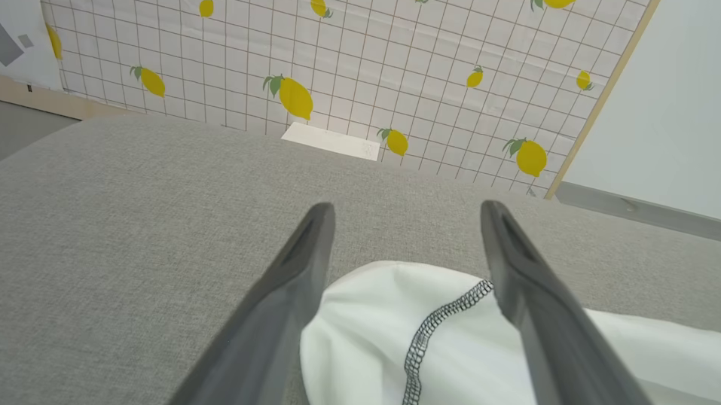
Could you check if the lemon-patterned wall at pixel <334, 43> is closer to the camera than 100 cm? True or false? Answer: True
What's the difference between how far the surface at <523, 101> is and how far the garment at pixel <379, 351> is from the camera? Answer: 60 cm
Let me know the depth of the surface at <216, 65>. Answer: 84 cm
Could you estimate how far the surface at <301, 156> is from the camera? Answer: 38 cm
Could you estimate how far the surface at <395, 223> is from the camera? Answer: 30 cm
